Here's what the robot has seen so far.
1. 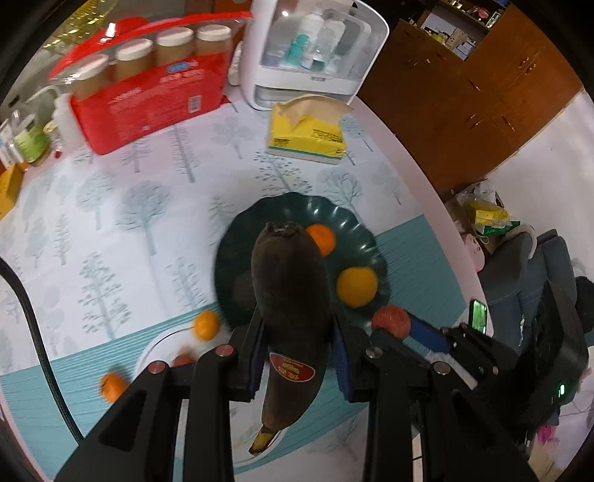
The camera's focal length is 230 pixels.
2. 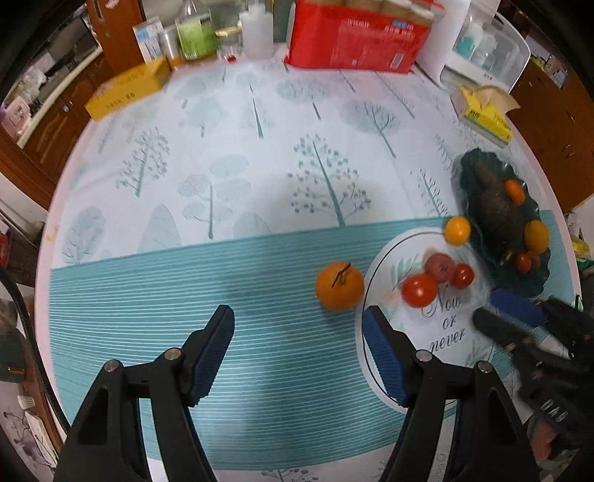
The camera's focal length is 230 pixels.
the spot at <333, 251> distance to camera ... 20.9 centimetres
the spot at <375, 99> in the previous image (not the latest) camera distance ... 165.9 centimetres
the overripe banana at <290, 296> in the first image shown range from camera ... 9.1 centimetres
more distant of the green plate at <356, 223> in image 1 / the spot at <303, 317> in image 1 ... the green plate at <356, 223> in image 1
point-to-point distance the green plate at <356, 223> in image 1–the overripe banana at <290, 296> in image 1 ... 26.9 centimetres
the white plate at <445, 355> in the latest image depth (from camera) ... 17.9 centimetres
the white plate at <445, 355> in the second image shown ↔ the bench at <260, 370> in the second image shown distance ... 18.5 centimetres
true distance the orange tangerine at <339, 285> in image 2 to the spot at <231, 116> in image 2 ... 26.3 centimetres
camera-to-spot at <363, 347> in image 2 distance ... 18.2 centimetres
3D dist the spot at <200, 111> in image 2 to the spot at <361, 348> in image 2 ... 36.6 centimetres
